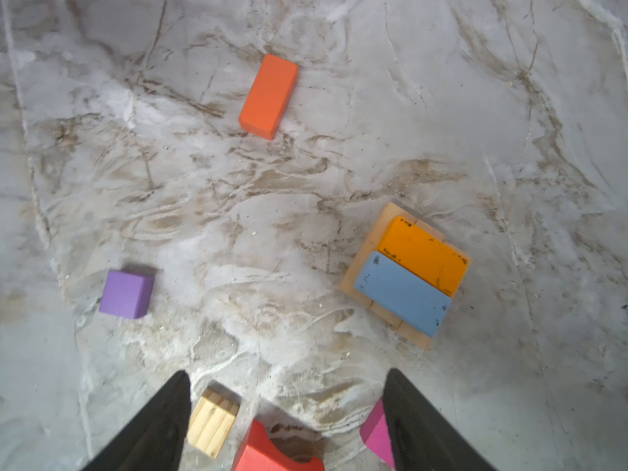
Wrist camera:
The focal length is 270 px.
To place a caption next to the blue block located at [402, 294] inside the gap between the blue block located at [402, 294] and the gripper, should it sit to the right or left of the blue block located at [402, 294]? left
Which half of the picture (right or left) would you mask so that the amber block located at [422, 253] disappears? right
